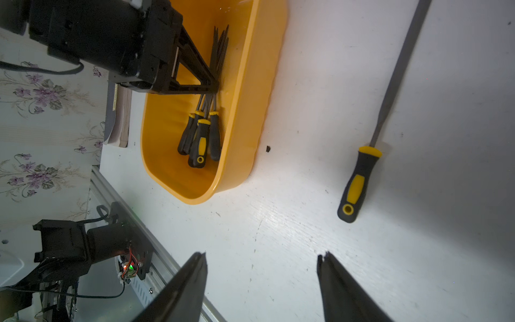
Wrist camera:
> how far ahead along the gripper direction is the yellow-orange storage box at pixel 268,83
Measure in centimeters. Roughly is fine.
14cm
